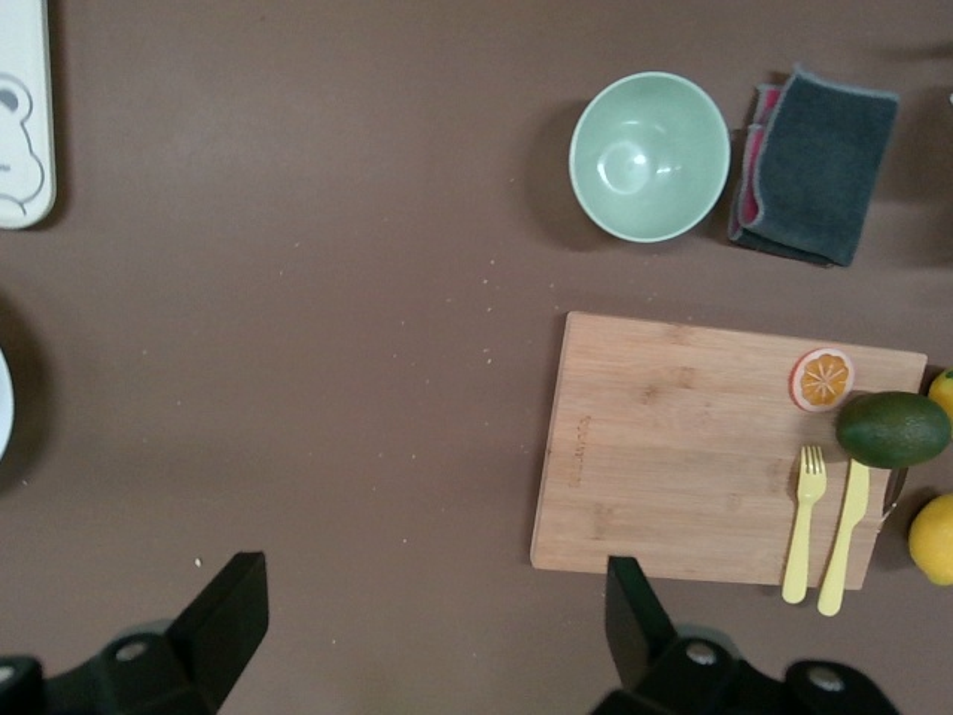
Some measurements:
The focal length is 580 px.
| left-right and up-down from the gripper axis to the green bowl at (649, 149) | Right 148 mm; up 191 mm |
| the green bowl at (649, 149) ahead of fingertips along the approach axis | 315 mm |
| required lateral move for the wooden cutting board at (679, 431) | Right |
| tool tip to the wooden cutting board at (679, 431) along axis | 340 mm |
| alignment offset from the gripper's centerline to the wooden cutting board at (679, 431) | Right 190 mm; down 43 mm |
